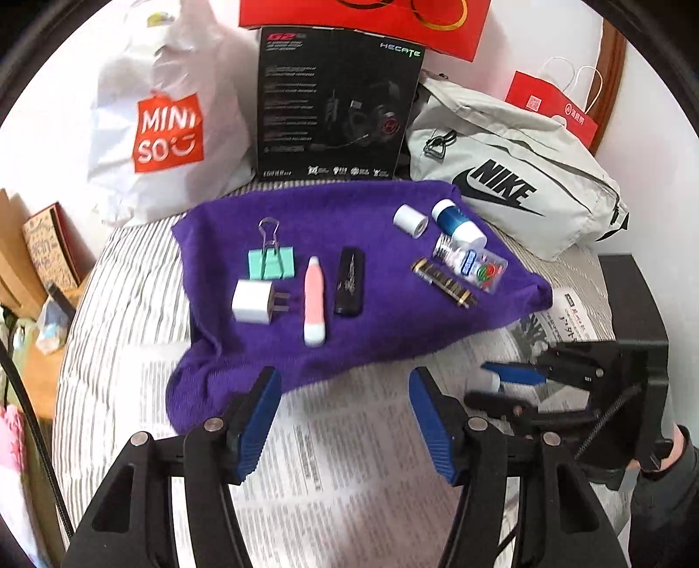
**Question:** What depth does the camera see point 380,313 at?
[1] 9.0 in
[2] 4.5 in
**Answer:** 1

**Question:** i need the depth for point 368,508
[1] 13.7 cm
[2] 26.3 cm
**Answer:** 1

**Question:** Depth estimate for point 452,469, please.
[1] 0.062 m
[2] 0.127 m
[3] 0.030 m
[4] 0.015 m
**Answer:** 1

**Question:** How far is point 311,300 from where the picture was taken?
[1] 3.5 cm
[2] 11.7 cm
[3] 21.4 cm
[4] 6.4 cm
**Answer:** 3

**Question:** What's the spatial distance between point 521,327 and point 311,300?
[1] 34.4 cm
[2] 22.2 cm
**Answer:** 2

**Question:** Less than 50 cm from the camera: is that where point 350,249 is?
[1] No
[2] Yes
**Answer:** 2

